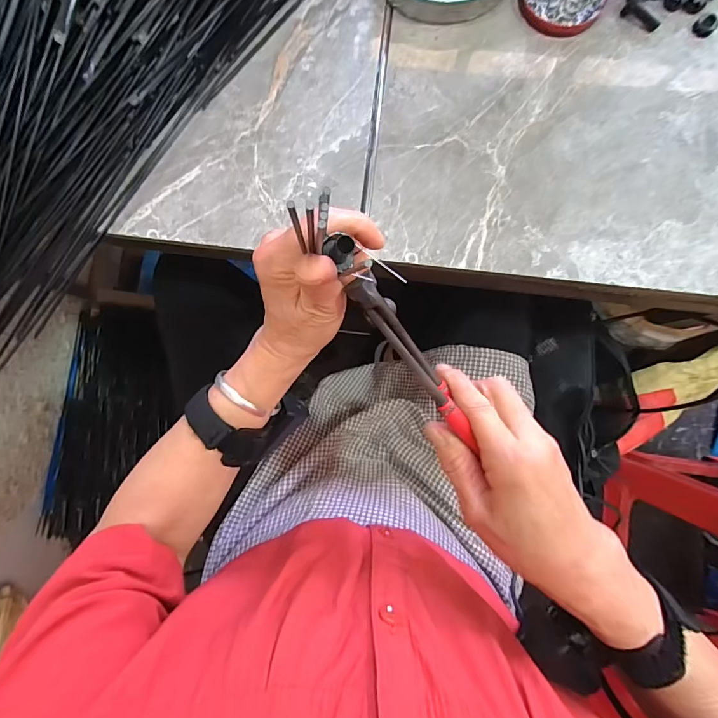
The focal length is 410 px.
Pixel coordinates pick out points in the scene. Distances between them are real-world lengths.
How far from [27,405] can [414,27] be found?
98.9 centimetres

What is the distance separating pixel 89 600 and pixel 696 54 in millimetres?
663

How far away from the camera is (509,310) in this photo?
51.7 cm

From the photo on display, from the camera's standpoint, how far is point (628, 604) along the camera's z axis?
25.6 cm

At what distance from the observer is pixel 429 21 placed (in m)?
0.398

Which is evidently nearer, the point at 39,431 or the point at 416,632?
the point at 416,632

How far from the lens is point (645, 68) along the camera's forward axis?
0.395 meters

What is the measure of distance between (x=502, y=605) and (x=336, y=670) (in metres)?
0.185

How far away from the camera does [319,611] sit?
258mm

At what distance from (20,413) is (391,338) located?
955 millimetres

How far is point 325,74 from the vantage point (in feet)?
1.279

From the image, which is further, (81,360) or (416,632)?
(81,360)

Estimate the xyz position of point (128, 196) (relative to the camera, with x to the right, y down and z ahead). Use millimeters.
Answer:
(-219, -155, 376)

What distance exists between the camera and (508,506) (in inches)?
9.47

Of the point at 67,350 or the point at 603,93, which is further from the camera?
the point at 67,350

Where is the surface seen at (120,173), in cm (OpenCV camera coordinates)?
(-22.4, -17.4, 36.9)

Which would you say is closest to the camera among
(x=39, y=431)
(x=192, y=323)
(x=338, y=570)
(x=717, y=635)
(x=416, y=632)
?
(x=416, y=632)

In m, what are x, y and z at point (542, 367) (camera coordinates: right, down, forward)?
(0.244, 0.010, 0.560)

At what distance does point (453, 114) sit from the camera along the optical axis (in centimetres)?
38.8

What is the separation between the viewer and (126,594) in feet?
0.809

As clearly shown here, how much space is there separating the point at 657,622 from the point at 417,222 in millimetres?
337

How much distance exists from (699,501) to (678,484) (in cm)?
5.3

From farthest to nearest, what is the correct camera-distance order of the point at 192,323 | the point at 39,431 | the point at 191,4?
the point at 39,431
the point at 192,323
the point at 191,4
